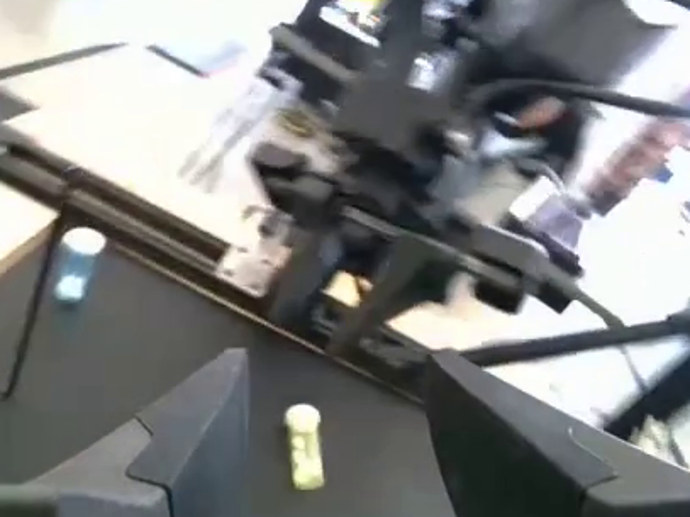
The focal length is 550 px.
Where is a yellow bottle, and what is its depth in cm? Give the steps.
Position in the image: (302, 414)
Edge pixels: (301, 404), (307, 488)
Size in the image = sqrt((307 - 301)^2 + (488 - 404)^2) = 84 px
True size: about 6.6 cm
Distance = focal length * true size / size in the image = 550 * 6.6 / 84 = 43.2 cm
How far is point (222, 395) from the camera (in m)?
0.083
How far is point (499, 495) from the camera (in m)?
0.074
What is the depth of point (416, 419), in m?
0.543
